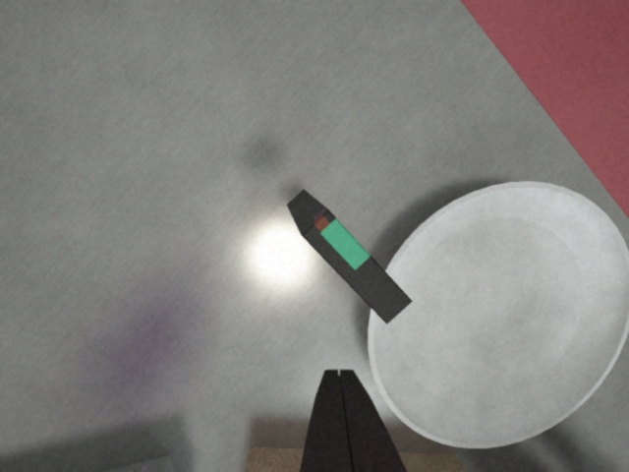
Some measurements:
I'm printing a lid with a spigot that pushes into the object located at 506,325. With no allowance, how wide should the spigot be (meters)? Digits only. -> 0.185
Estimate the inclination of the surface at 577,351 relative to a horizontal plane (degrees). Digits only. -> 23
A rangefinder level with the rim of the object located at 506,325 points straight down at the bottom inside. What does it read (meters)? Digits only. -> 0.015
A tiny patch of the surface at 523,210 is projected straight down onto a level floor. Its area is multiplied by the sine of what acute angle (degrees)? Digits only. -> 67
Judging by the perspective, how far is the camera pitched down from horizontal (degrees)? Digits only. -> 75
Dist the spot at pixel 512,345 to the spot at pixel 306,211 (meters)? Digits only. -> 0.201
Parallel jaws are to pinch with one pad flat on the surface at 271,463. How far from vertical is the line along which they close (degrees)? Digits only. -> 90
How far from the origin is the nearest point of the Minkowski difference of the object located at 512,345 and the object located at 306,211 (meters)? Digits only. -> 0.016
